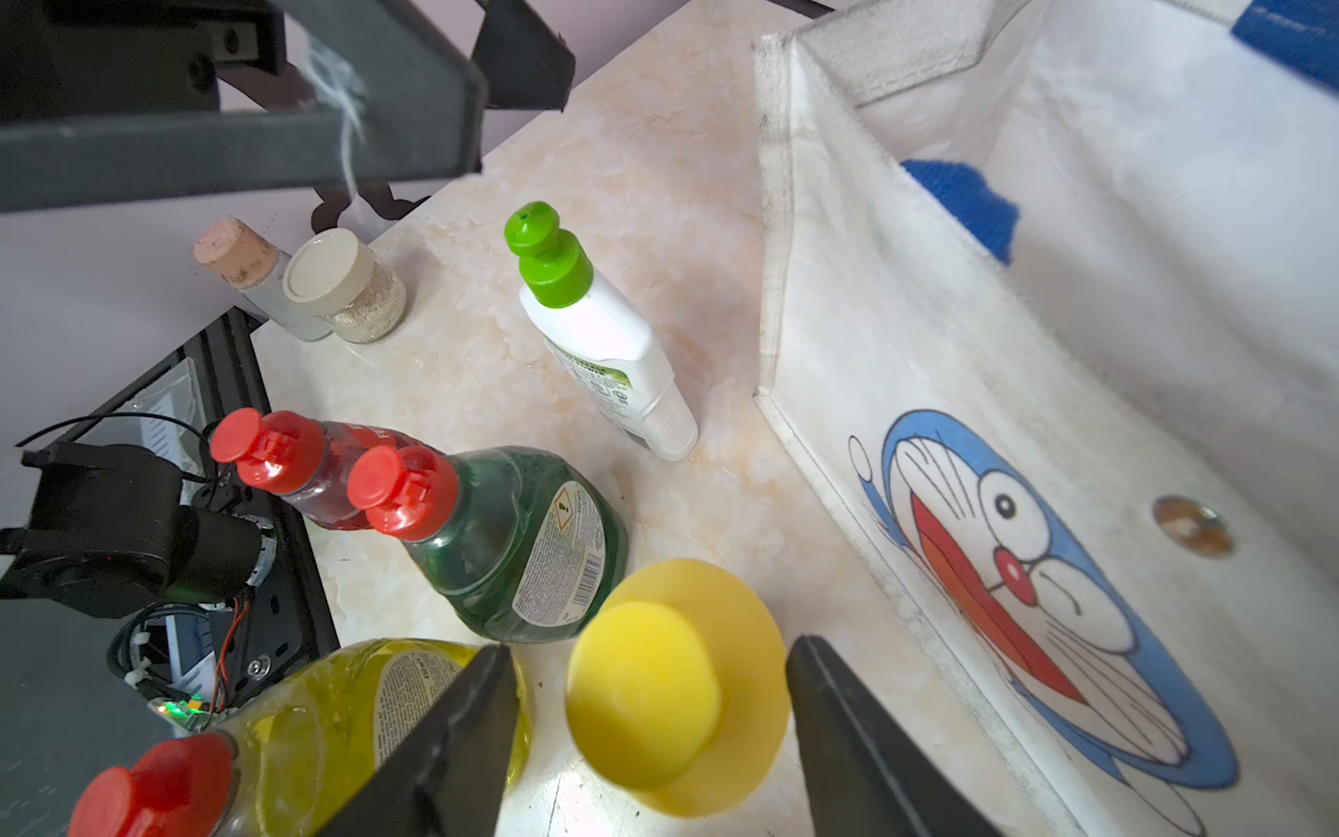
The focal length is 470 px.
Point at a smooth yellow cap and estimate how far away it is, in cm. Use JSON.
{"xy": [644, 687], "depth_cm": 8.1}
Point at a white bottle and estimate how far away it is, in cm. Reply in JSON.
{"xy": [602, 335], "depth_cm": 22.8}
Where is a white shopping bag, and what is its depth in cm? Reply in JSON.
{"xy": [1053, 181], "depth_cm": 21.8}
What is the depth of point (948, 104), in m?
0.18
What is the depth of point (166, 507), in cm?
30.7
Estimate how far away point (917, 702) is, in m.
0.26
